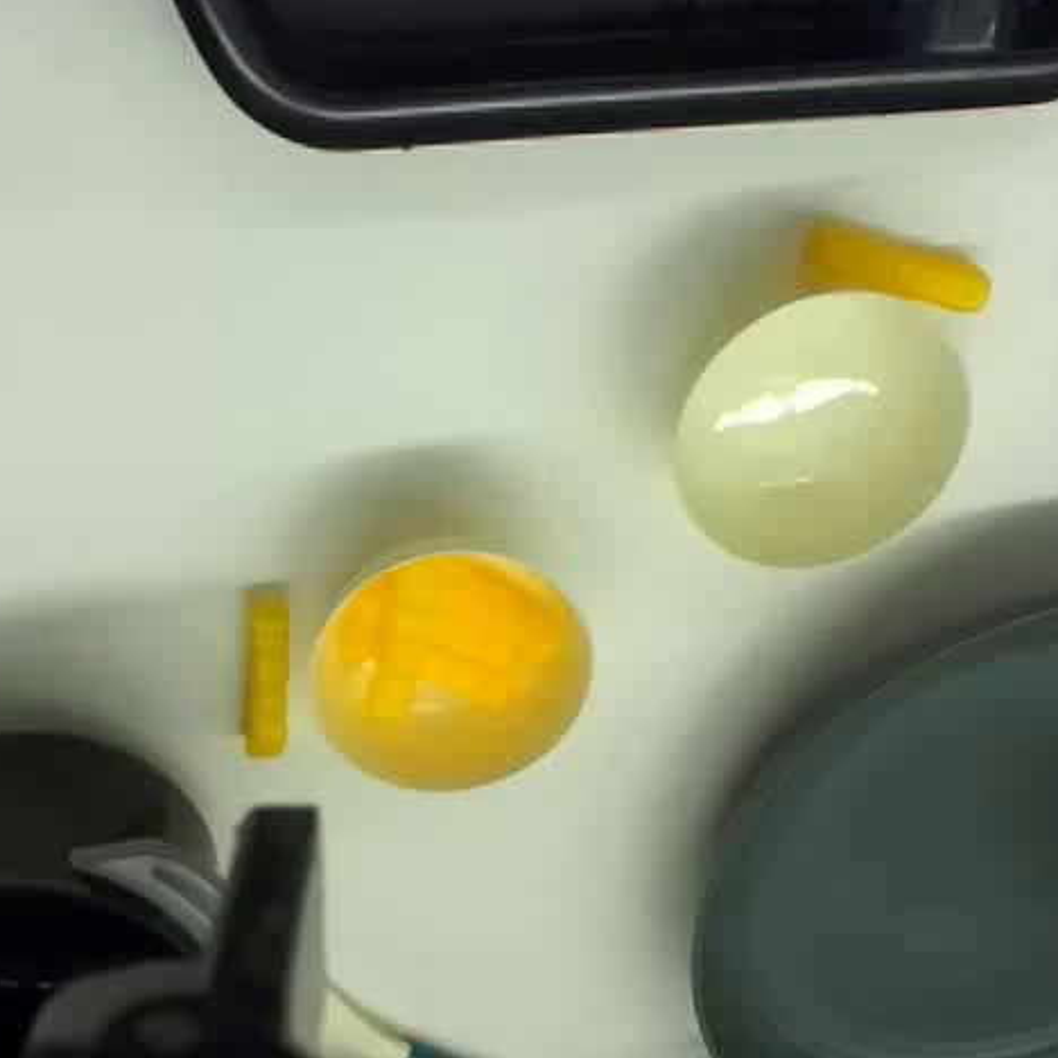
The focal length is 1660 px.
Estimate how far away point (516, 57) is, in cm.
39.7
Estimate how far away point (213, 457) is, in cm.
46.5
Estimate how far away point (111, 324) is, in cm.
43.9
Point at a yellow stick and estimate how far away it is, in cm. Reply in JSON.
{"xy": [270, 672], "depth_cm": 49.7}
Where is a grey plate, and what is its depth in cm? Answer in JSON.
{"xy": [932, 891], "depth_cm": 58.5}
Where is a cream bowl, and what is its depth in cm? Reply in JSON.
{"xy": [810, 473], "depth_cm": 47.6}
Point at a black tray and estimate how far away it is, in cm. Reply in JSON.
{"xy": [661, 114], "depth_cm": 39.9}
